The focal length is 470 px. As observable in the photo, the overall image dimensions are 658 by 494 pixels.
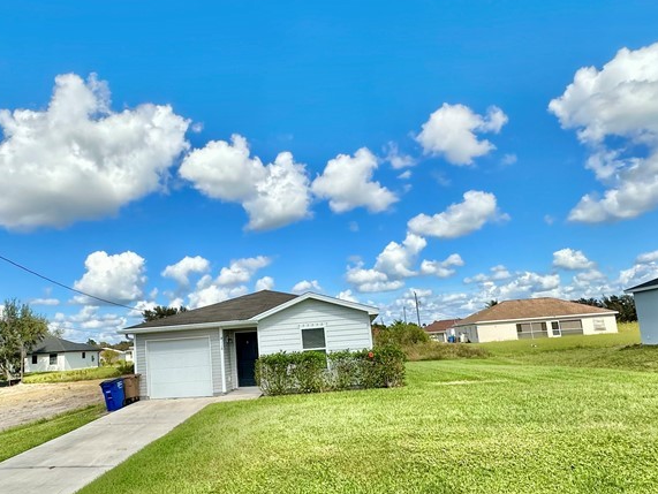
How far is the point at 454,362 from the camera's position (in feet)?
91.3

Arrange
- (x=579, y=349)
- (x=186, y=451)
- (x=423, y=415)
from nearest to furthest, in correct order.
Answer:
1. (x=186, y=451)
2. (x=423, y=415)
3. (x=579, y=349)

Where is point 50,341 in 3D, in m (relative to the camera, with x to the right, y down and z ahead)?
(-38.60, 13.25, 58.65)

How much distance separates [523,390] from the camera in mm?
12019

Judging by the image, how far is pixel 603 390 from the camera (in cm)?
1142

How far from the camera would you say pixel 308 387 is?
568 inches

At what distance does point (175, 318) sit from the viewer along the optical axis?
17.2 meters

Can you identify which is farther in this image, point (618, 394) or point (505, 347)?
point (505, 347)

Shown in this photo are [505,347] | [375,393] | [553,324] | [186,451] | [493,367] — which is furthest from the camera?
[553,324]

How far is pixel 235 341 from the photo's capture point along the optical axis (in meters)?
18.4

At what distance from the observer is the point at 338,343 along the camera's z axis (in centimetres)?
1619

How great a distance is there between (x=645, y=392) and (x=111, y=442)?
37.4 ft

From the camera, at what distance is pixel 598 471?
5739 mm

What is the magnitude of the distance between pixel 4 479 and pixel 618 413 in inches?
404

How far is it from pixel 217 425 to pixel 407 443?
4.67 metres

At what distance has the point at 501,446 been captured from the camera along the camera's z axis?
6846 millimetres

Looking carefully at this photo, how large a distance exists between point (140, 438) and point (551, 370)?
1563 centimetres

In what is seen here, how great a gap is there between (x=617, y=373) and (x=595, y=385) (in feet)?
14.7

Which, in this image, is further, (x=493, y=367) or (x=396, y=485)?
(x=493, y=367)

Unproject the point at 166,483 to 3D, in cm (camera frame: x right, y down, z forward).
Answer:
(-229, 333, 606)

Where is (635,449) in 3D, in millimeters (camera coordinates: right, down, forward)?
(3760, 2609, 6427)

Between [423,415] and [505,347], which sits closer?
[423,415]

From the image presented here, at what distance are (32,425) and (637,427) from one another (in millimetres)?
14190
